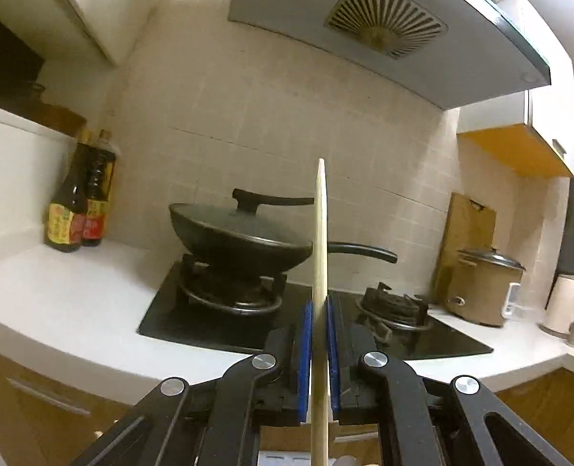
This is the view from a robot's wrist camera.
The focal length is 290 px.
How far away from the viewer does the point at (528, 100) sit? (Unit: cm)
67.4 centimeters.

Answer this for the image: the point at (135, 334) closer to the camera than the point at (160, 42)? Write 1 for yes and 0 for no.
1

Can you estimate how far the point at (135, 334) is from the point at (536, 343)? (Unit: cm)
104.6 centimeters.

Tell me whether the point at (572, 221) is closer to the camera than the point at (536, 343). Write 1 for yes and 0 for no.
0

